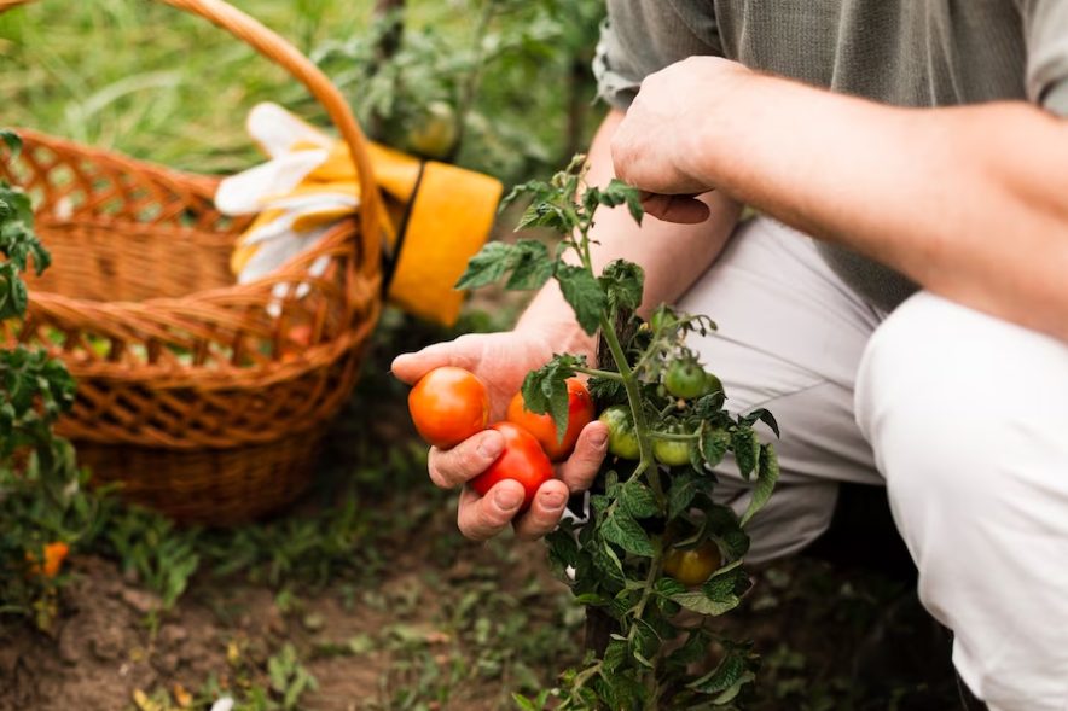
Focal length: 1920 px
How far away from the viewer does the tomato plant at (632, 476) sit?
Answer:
around 1.24 m
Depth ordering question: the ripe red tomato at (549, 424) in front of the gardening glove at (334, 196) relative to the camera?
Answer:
yes
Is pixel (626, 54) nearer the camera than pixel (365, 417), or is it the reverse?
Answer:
pixel (626, 54)
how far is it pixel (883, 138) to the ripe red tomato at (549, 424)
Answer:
around 0.32 m
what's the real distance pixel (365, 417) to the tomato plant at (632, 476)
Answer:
around 0.84 m
